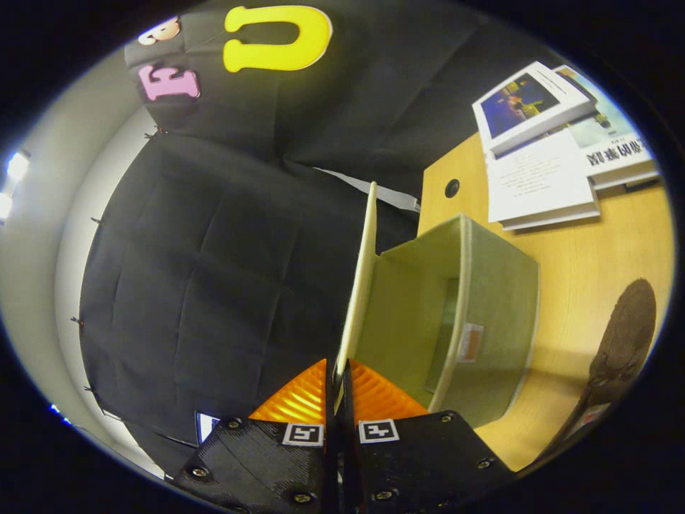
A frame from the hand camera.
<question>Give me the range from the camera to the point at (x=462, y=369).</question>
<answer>150 millimetres</answer>
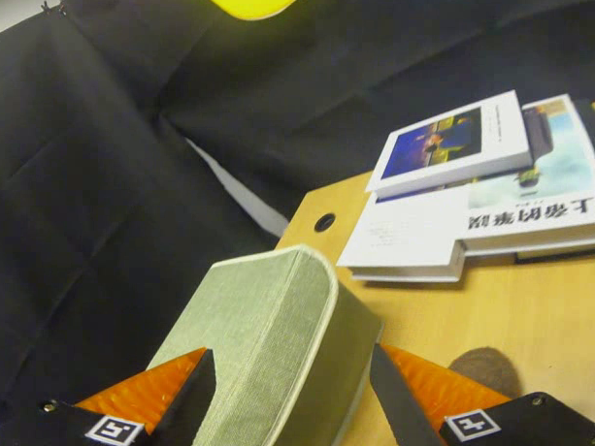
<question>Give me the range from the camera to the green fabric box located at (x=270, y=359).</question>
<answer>251 millimetres</answer>
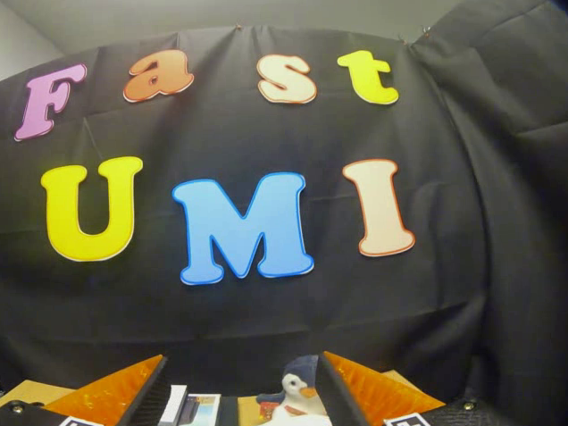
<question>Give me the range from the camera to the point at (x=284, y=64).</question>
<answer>895 millimetres</answer>
